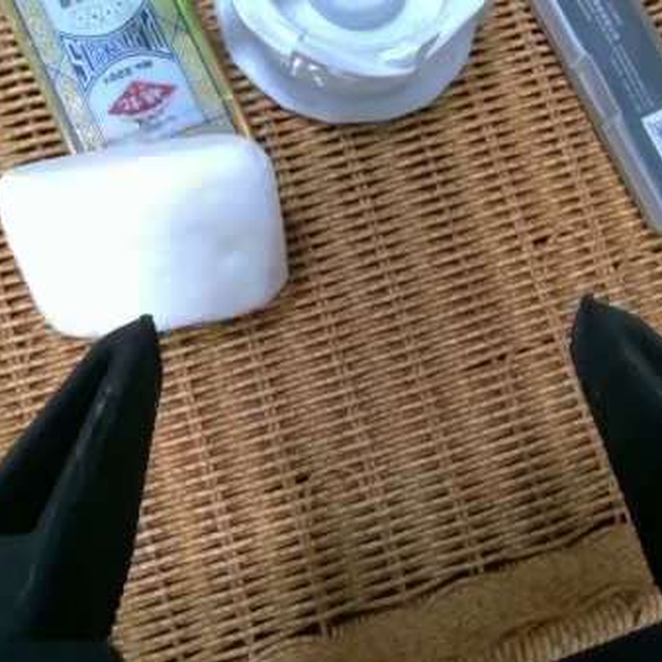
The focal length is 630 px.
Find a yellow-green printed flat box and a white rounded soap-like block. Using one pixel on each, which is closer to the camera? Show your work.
Yellow-green printed flat box: pixel (116, 69), depth ≈ 22.2 cm
White rounded soap-like block: pixel (143, 234), depth ≈ 18.7 cm
Compare the depths: 18.7 < 22.2
Closer to the camera: white rounded soap-like block
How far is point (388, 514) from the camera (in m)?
0.237
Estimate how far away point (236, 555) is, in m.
0.230
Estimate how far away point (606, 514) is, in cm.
24.3
